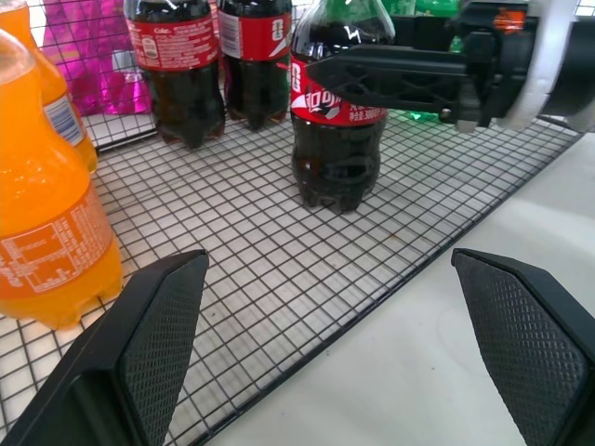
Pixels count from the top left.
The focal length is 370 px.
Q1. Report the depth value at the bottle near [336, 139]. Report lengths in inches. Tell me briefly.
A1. Roughly 9 inches from the viewpoint.

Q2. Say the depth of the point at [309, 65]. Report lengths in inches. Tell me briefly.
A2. 7 inches or so.

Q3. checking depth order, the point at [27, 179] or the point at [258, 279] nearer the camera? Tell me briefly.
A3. Looks like the point at [27, 179].

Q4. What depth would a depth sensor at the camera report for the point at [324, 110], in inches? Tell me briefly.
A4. 8 inches.

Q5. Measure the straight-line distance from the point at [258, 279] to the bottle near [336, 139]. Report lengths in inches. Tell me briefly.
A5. Around 4 inches.

